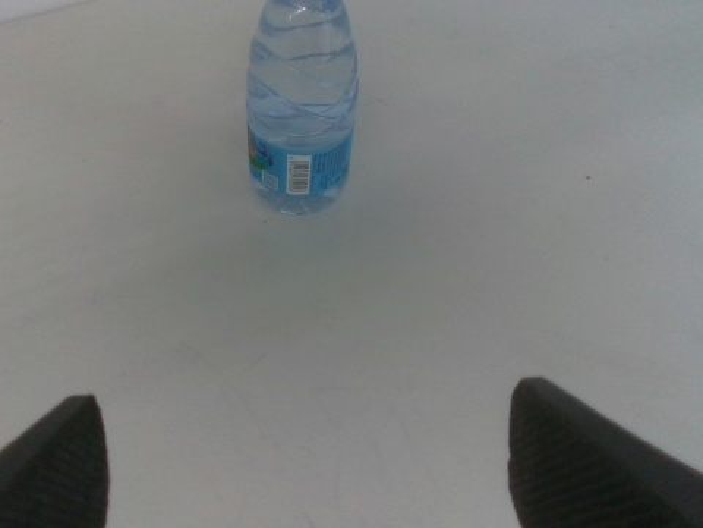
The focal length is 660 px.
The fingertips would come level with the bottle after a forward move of 24.5 cm.
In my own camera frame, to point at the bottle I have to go up.
